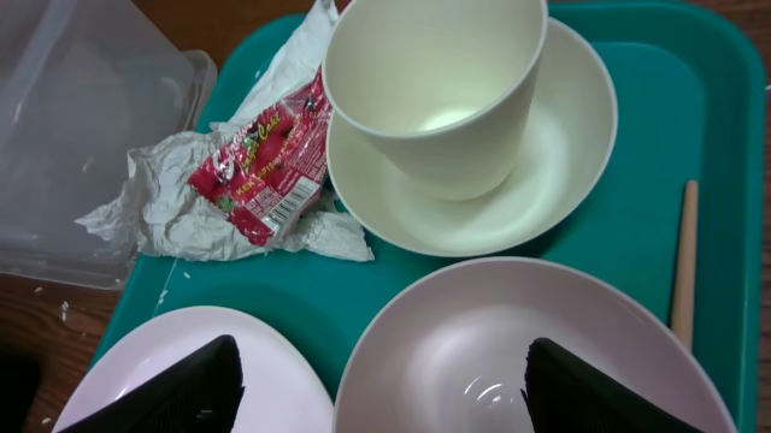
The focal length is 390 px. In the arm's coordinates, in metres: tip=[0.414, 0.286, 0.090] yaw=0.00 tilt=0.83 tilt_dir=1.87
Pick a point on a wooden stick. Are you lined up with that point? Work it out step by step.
Wooden stick: at (684, 260)
Where the gripper would land if lowered straight down: (441, 359)
Offset right in the picture: about 0.100 m
Offset up in the picture: about 0.038 m
Picture right, in the arm's axes = (cos(yaw), sin(yaw)) = (cos(0.00), sin(0.00)) = (1.000, 0.000)
Picture up, in the arm's axes = (-sin(yaw), cos(yaw)) = (0.000, 1.000)
Move = offset right * picture right + offset up * picture up = 0.100 * (1.000, 0.000) + 0.038 * (0.000, 1.000) = (0.100, 0.038) m
New position = tip + move = (0.414, 0.286) + (0.100, 0.038) = (0.514, 0.324) m
Distance to move = sqrt(0.100^2 + 0.038^2) = 0.107 m
Lined up (within 0.02 m)? 0.107 >= 0.02, so no
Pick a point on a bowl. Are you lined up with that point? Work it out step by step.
Bowl: at (548, 168)
Where the gripper would land if lowered straight down: (441, 359)
Offset right in the picture: about 0.055 m
Offset up in the picture: about 0.086 m
Picture right, in the arm's axes = (cos(yaw), sin(yaw)) = (cos(0.00), sin(0.00)) = (1.000, 0.000)
Picture up, in the arm's axes = (-sin(yaw), cos(yaw)) = (0.000, 1.000)
Move = offset right * picture right + offset up * picture up = 0.055 * (1.000, 0.000) + 0.086 * (0.000, 1.000) = (0.055, 0.086) m
New position = tip + move = (0.414, 0.286) + (0.055, 0.086) = (0.469, 0.372) m
Distance to move = sqrt(0.055^2 + 0.086^2) = 0.102 m
Lined up (within 0.02 m)? 0.102 >= 0.02, so no
